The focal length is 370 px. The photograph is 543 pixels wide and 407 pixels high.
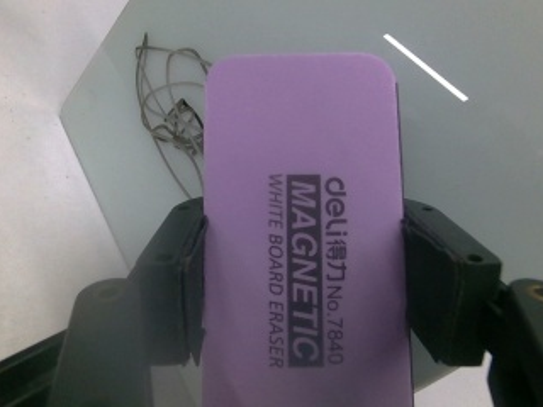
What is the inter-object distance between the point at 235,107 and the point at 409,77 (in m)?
0.063

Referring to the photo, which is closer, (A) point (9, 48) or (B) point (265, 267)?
(B) point (265, 267)

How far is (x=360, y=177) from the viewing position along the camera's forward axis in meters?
0.086

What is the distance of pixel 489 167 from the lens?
0.336 ft

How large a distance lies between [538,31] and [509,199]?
0.151ft

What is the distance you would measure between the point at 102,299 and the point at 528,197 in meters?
0.105

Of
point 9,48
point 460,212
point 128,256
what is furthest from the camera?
point 9,48

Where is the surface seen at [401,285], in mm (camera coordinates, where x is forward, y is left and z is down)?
(85, -30, 19)

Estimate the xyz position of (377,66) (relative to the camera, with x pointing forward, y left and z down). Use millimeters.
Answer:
(86, -25, -32)

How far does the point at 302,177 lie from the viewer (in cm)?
8.5

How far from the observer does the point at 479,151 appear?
0.342ft

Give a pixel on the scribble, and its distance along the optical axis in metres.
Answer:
(167,102), 0.168 metres

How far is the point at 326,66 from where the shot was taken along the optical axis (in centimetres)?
8.5

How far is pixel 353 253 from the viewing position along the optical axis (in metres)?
0.085

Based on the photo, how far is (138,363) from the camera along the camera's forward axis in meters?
0.051

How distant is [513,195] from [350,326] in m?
0.058

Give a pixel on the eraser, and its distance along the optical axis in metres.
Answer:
[302, 229], 0.085 metres

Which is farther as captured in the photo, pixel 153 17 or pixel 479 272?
pixel 153 17

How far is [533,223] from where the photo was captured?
9.6cm
